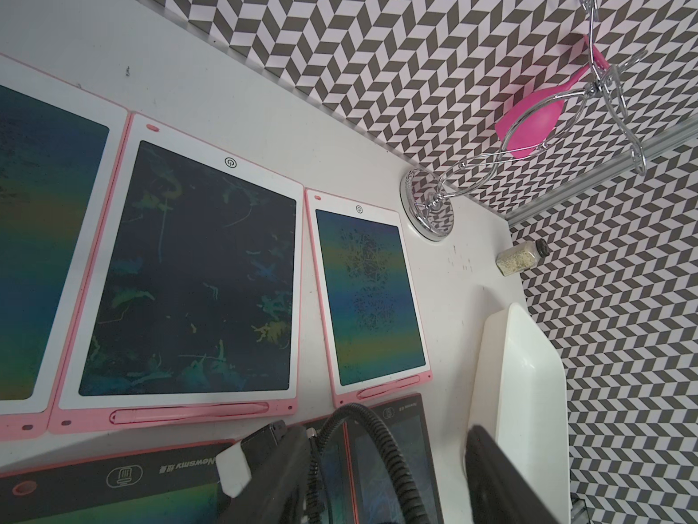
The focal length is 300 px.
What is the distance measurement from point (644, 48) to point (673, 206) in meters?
0.345

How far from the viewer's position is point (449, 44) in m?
0.477

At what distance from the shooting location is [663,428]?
577 millimetres

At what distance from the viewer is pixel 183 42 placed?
409 millimetres

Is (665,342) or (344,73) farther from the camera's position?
(665,342)

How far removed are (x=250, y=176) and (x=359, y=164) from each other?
21.5 cm

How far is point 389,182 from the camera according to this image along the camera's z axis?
58.5 centimetres

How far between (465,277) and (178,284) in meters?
0.545

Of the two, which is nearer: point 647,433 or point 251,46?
point 251,46

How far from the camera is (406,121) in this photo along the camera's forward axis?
1.947 ft

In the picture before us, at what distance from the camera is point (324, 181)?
1.574 feet

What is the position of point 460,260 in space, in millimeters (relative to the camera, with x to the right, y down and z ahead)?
(253, -1, 655)

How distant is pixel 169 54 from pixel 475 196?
0.718 meters

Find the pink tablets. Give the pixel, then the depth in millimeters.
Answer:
[199, 271], 326 millimeters

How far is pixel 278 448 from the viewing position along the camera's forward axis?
0.078 metres

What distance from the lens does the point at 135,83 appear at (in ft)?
1.161

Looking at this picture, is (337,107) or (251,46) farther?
(337,107)

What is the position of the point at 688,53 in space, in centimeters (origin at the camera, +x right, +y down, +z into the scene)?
(59.6, -34.5, 49.8)
